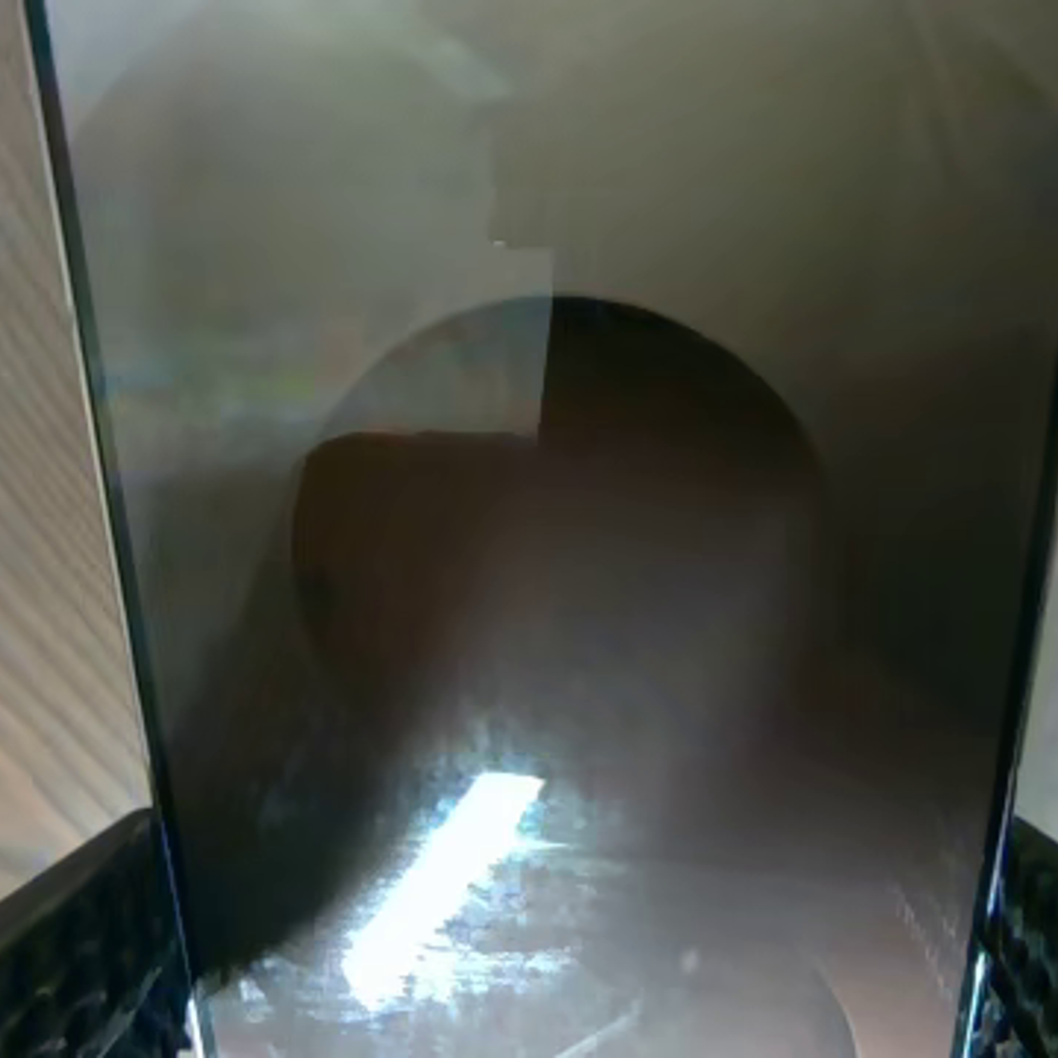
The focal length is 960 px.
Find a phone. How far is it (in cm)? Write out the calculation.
Position in the image: (586, 289)
Edges: (116, 529), (1050, 529)
Size in pixels = 1050 - 116 = 934 px
Actual size ≈ 8.1 cm
Distance = focal length × actual size / size in pixels = 960 × 8.1 / 934 = 8.3 cm
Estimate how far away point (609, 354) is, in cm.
7.7
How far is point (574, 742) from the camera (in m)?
0.087
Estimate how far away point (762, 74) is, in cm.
7.1
